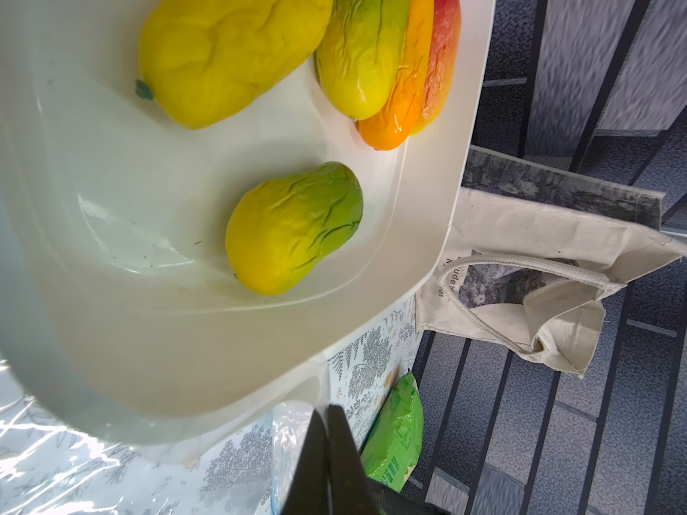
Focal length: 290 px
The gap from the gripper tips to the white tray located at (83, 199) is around 124 mm.
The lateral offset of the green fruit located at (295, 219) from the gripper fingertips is 15 mm left.
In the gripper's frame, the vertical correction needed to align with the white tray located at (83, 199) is 54 mm up.
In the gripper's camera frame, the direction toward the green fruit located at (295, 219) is up.
